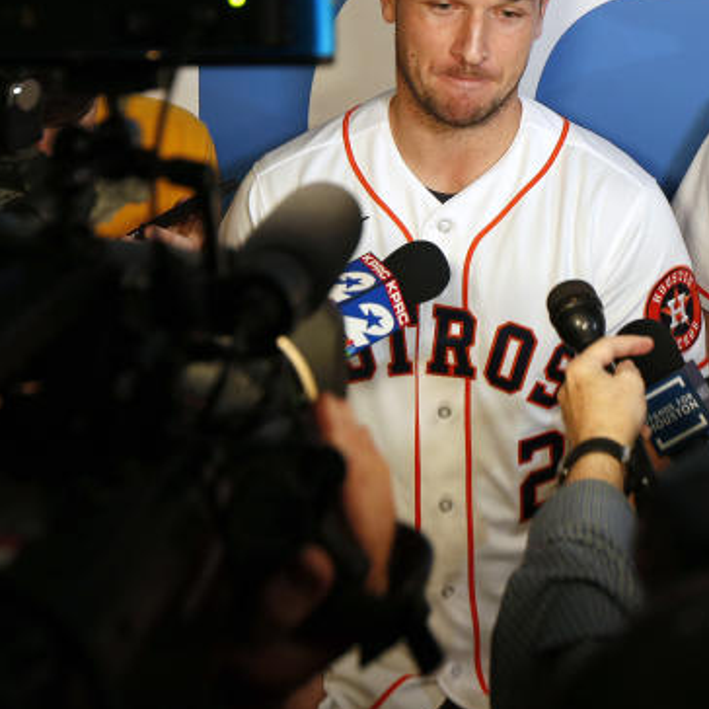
1. Where along the depth axis is pixel (513, 168), counting from the camera?
a. 1.30 m
b. 2.11 m
a. 1.30 m
2. ok so the baseball player in white jersey at pixel (495, 291) and the handheld microphone at pixel (676, 394), which one is further away from the camera in this shot
a. the baseball player in white jersey
b. the handheld microphone
a. the baseball player in white jersey
3. Where along the depth axis is pixel (355, 162), counting from the camera?
a. 0.29 m
b. 1.31 m
c. 0.62 m
d. 0.14 m
b. 1.31 m
4. the camera and pixel (92, 373) more than 0.3 m apart?
a. Yes
b. No
a. Yes
5. Guess how far pixel (517, 464) is from the lens.
a. 0.63 m
b. 1.25 m
b. 1.25 m
